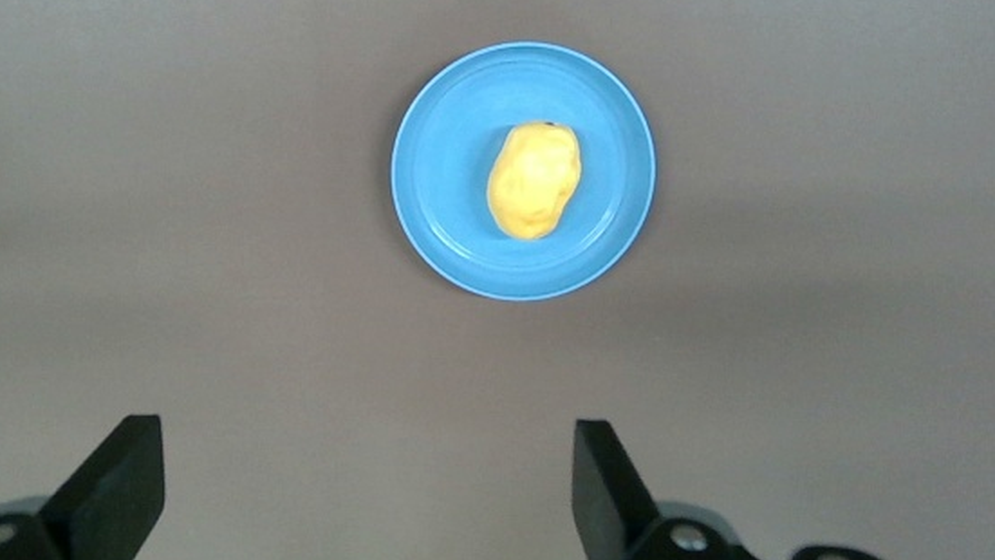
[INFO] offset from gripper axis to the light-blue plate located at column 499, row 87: right 73 millimetres / up 86 millimetres
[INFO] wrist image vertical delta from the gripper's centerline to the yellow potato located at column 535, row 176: up 23 millimetres
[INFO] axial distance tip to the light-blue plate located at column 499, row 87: 380 millimetres
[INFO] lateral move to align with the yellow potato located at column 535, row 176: right 95 millimetres
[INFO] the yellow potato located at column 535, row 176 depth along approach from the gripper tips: 338 millimetres
